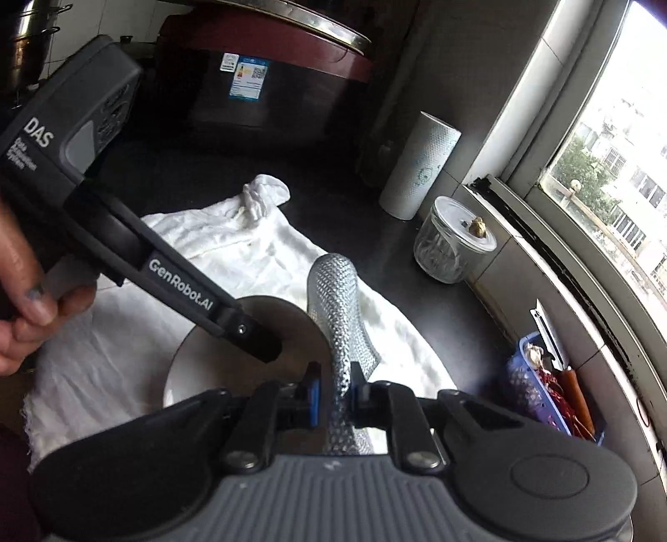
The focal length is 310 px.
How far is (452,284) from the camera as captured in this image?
423 millimetres

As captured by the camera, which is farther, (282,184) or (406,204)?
(406,204)

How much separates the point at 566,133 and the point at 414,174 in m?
0.286

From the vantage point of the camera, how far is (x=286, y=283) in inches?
12.08

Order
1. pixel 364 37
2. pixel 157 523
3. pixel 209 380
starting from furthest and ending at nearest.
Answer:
pixel 364 37 > pixel 209 380 > pixel 157 523

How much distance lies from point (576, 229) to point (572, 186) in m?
0.078

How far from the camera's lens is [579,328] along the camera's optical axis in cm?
29.8

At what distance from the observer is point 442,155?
42.7cm

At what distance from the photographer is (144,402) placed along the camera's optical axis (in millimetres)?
179

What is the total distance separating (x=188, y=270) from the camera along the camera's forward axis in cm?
11.7

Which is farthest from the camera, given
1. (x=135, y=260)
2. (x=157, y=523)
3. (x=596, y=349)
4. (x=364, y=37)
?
(x=364, y=37)

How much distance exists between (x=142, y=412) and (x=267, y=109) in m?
0.433

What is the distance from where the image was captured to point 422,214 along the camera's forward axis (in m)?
0.520

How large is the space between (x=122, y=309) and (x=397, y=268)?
0.324 m

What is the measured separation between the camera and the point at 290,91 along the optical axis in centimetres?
39.5

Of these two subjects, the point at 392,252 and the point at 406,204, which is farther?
the point at 406,204

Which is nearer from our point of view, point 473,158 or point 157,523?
point 157,523

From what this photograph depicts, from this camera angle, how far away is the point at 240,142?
45.0cm

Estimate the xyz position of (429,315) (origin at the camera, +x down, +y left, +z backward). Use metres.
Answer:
(0.025, -0.115, -0.359)

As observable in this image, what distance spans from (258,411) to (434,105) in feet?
1.832

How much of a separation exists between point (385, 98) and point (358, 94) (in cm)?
7.6

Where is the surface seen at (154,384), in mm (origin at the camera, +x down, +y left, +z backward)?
(65, 129, -192)

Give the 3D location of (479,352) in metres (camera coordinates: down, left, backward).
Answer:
(0.070, -0.179, -0.345)
